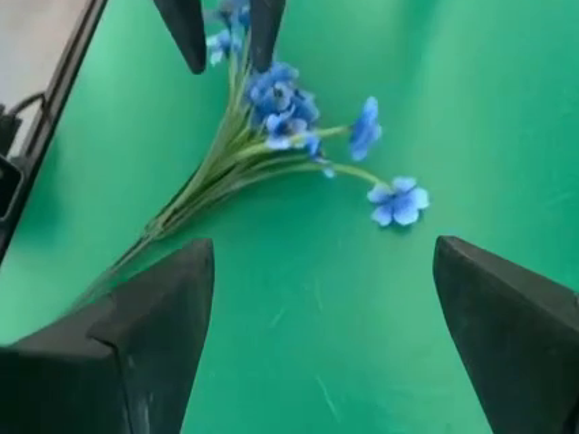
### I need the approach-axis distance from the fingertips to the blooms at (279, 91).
8.2 inches.

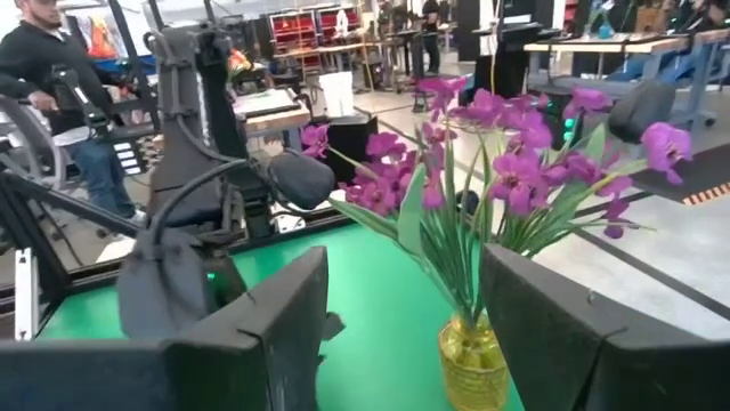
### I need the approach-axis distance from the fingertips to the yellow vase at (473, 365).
6.6 inches.

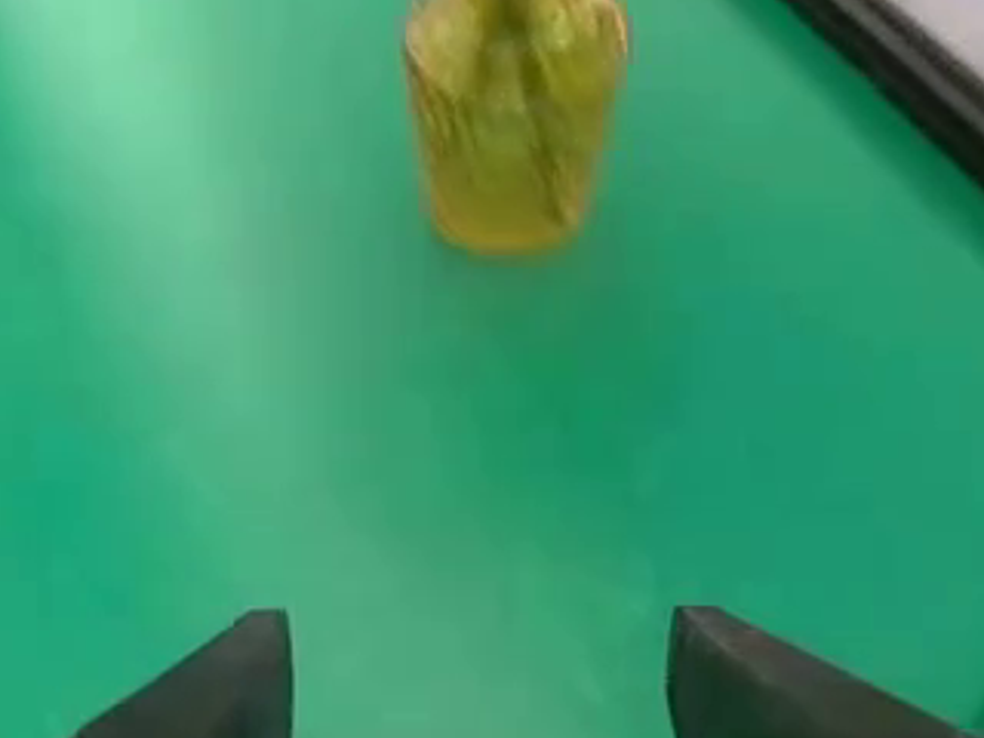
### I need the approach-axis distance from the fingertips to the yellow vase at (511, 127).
9.5 inches.

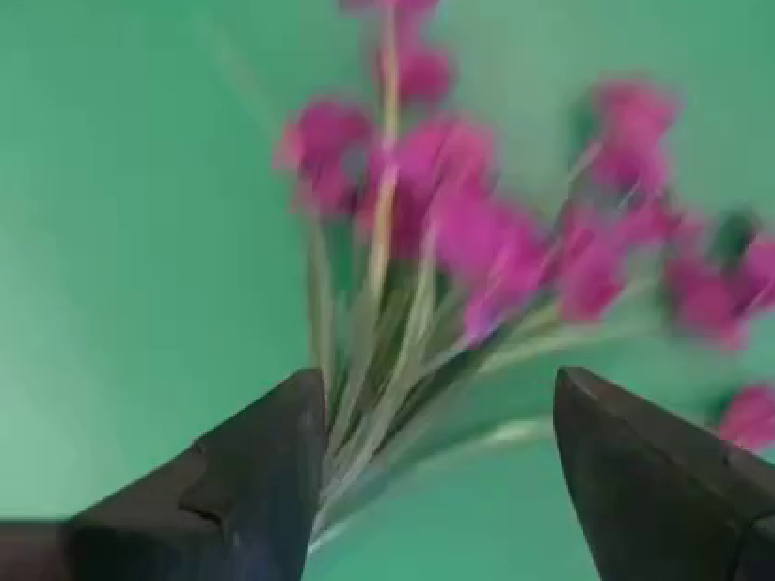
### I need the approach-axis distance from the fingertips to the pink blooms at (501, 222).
3.6 inches.

